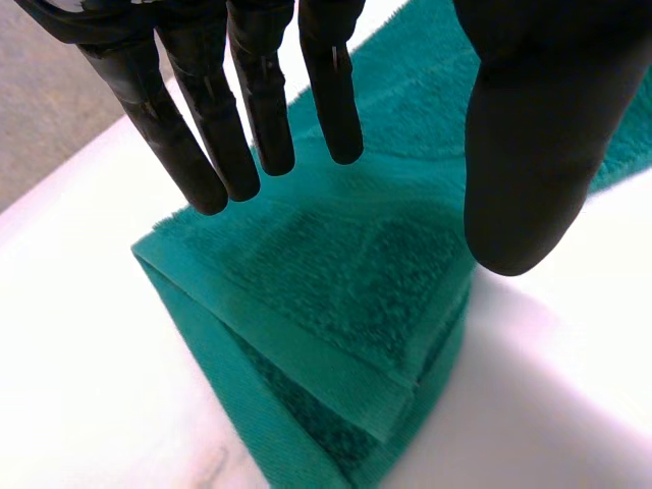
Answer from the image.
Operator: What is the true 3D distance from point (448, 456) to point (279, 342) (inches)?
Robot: around 2.8 in
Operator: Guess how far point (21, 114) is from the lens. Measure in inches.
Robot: around 19.9 in
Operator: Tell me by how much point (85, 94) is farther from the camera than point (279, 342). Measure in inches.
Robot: around 14.8 in
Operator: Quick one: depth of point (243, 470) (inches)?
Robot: around 5.3 in
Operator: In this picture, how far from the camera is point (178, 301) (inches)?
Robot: around 8.0 in
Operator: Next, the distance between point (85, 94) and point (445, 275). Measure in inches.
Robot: around 22.7 in
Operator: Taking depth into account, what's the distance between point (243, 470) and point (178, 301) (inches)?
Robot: around 3.8 in
